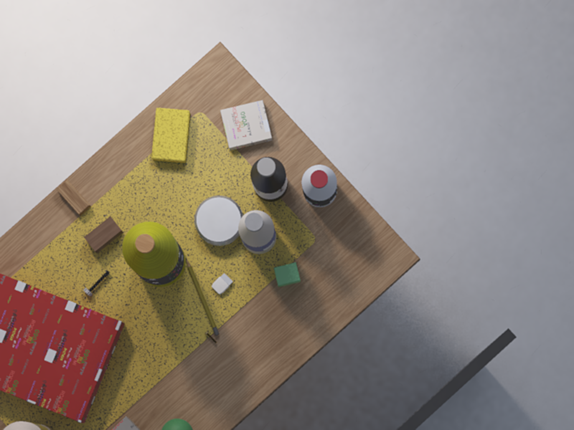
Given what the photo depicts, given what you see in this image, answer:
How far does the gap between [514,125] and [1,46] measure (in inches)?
42.40

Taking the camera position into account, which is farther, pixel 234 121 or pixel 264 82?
pixel 264 82

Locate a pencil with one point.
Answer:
[202, 298]

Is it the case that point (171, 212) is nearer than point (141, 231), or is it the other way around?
point (141, 231)

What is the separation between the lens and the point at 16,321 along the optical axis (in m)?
3.75

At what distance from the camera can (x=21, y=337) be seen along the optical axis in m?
3.74

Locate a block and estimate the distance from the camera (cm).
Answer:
(103, 234), 377.8 cm

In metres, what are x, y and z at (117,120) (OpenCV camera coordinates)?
(-0.351, -0.195, 4.509)

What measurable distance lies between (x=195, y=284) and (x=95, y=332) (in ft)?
0.64

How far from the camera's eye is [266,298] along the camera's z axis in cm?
379.5

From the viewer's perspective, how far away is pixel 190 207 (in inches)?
150.24

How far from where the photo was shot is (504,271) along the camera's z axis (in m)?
4.45

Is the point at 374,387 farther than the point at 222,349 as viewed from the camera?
Yes

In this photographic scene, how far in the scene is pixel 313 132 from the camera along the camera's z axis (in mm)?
4496

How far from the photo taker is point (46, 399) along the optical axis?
372.8 cm

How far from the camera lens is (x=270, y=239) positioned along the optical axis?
367.1 cm

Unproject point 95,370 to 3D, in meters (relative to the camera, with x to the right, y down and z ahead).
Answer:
(-0.328, 0.267, 3.732)

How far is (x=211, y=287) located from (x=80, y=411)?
12.39 inches

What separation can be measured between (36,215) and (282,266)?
17.45 inches
